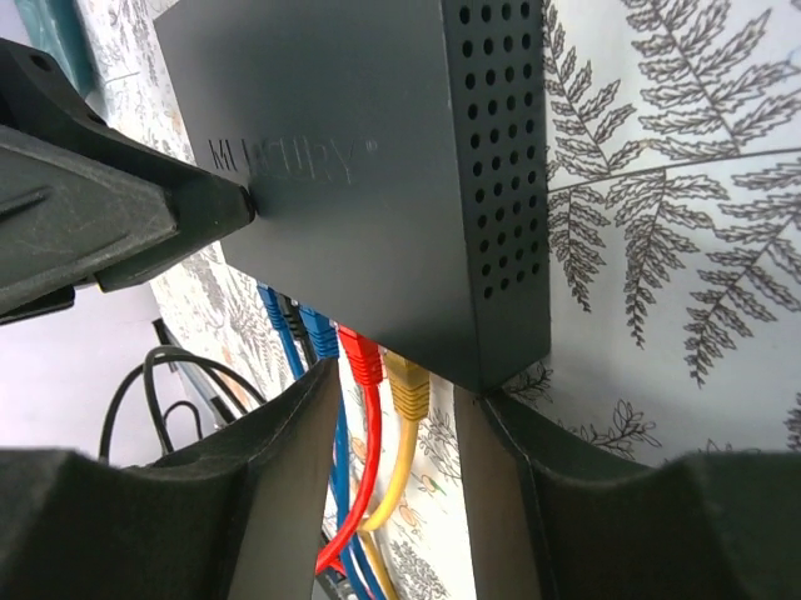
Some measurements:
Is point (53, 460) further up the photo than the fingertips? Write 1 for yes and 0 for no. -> 0
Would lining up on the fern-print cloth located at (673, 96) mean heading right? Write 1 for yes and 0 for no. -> 1
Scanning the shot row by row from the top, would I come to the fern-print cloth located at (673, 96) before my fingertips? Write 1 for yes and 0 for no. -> 1
